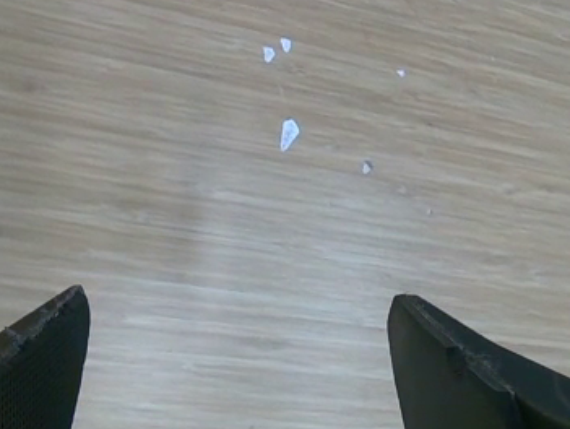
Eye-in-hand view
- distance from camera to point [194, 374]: 32.2 centimetres.
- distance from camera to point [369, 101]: 34.0 centimetres.
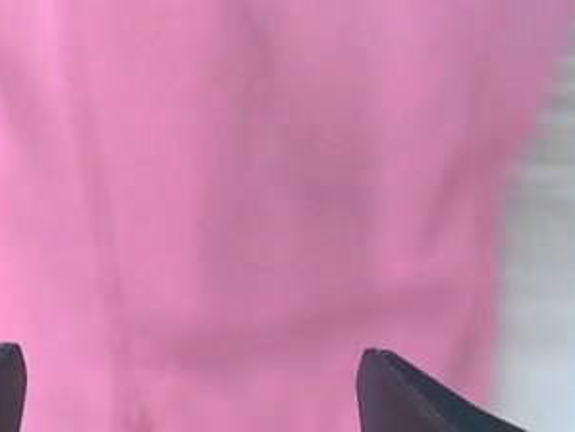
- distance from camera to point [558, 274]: 26.1 centimetres.
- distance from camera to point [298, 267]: 27.7 centimetres.
